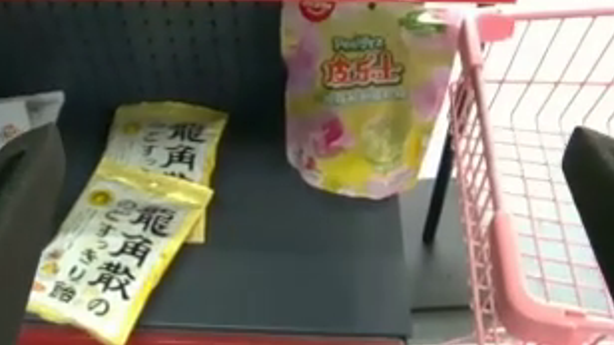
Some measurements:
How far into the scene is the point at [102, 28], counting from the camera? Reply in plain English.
The z-distance from the camera to the point at [102, 28] is 0.704 m.
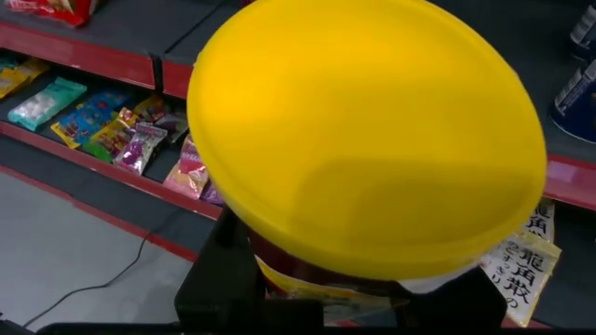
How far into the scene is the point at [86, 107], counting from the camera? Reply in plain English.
The z-distance from the camera to the point at [86, 107] is 0.917 m.
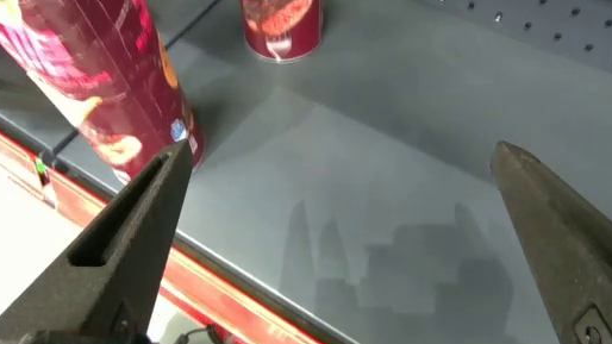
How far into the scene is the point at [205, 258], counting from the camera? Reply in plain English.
The z-distance from the camera to the point at [205, 258] is 0.247 m.
